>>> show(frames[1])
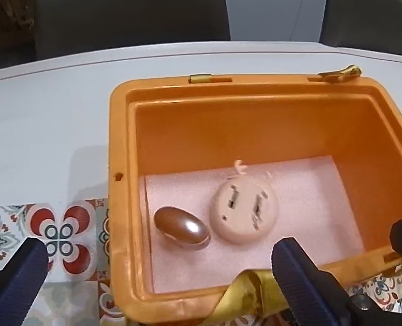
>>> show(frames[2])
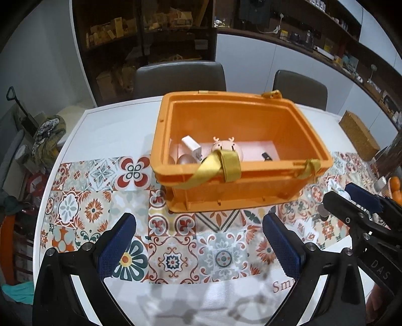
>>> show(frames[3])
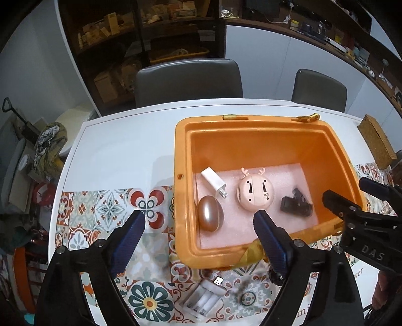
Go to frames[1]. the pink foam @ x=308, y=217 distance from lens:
340 millimetres.
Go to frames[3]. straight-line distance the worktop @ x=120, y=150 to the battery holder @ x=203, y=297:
396 millimetres.
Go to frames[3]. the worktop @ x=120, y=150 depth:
380 millimetres.
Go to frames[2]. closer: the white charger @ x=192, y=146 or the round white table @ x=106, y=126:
The white charger.
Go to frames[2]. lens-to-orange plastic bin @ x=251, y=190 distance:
257 millimetres.
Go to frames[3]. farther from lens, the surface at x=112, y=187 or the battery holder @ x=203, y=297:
The surface at x=112, y=187.
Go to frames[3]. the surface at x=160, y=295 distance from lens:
210 millimetres.
